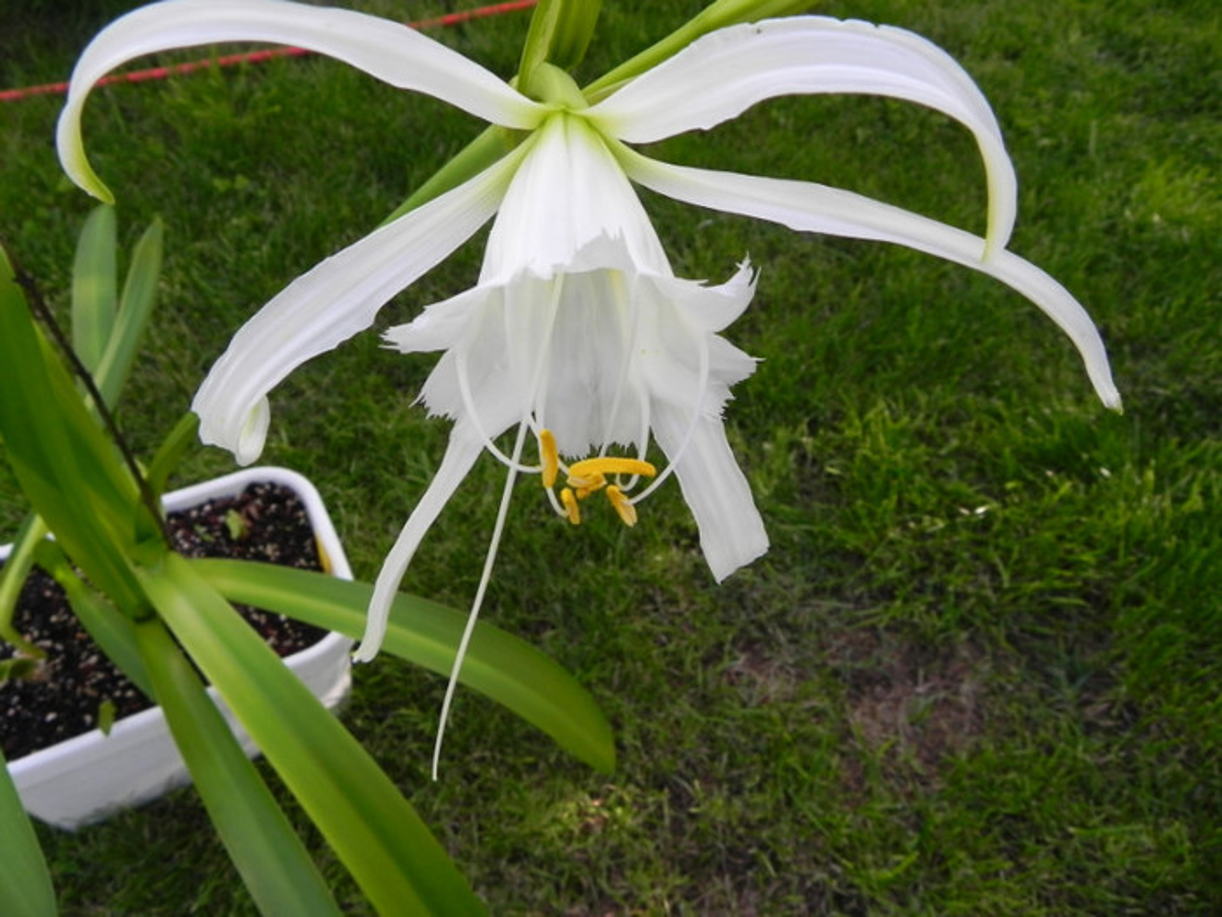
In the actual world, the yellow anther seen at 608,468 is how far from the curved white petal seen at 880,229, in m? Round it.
0.07
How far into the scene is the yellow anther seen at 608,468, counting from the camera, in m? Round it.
0.30
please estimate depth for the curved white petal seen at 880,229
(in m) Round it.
0.28
